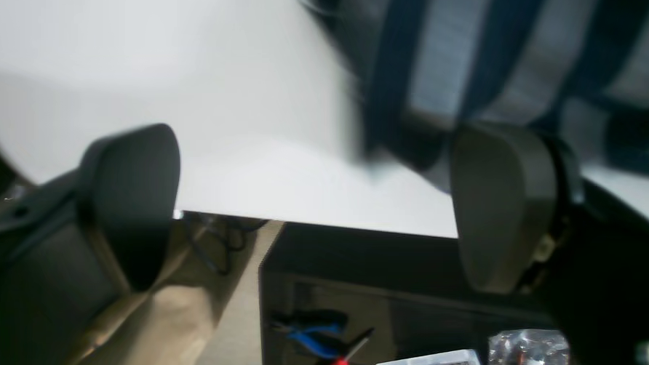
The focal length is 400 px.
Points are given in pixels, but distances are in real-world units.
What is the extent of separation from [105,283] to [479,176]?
0.261 feet

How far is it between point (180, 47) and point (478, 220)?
0.152 metres

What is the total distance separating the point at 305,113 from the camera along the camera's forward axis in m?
0.178

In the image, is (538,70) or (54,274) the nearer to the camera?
(54,274)

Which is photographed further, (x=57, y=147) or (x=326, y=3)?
(x=57, y=147)

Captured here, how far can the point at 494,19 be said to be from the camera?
0.141m

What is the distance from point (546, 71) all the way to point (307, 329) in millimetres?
542

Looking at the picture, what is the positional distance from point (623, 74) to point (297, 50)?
12.6 centimetres

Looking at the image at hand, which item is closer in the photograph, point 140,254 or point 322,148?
point 140,254

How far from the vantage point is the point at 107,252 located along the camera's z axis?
75 mm

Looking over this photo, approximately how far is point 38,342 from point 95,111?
0.165 meters

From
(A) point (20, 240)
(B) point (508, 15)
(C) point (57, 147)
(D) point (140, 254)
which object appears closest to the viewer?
(A) point (20, 240)

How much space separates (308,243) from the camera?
2.010 feet

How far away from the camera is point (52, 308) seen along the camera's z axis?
6.8 cm

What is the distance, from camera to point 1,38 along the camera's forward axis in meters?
0.194

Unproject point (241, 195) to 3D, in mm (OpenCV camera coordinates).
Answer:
(-42, 6, 204)

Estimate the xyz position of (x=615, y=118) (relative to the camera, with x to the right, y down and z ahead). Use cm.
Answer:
(11.7, -2.6, 15.6)

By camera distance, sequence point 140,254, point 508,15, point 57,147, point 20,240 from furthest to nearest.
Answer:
point 57,147 > point 508,15 > point 140,254 > point 20,240

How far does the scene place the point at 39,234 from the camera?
64 mm

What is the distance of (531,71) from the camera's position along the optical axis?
150 millimetres

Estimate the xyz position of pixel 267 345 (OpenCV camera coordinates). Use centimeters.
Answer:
(-9.2, 26.4, 64.8)

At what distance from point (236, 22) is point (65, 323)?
5.29 inches

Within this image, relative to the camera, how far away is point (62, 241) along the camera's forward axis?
0.068 meters
